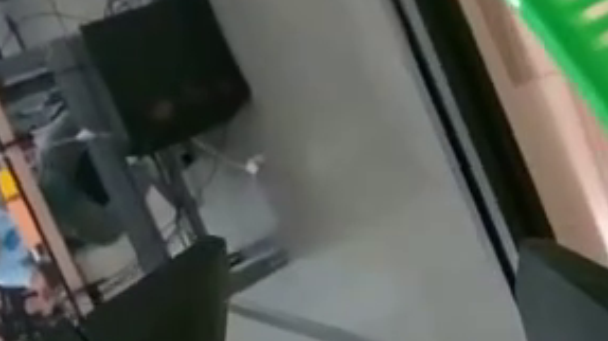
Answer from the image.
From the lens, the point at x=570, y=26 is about 0.15 m away.
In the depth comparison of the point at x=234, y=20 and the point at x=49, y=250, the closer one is the point at x=234, y=20.
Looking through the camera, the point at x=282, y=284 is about 2.96 m away.
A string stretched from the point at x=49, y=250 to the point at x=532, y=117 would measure 2.85 m.
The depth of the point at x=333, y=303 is 2.60 m.
